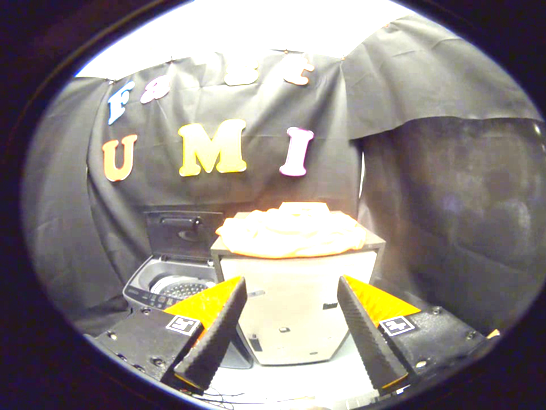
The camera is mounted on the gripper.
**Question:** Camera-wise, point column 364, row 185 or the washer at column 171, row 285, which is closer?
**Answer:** the washer at column 171, row 285

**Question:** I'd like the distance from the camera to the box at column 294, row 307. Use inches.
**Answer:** 14.7 inches

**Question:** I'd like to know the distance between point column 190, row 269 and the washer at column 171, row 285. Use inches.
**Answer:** 4.9 inches

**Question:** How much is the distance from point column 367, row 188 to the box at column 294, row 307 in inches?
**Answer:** 29.1 inches

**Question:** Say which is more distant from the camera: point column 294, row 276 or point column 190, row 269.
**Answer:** point column 190, row 269

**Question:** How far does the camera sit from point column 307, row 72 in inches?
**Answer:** 30.4 inches

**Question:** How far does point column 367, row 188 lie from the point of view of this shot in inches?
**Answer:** 32.9 inches

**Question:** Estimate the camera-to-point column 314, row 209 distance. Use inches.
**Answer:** 21.7 inches

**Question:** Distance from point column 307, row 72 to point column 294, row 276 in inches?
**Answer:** 44.9 inches

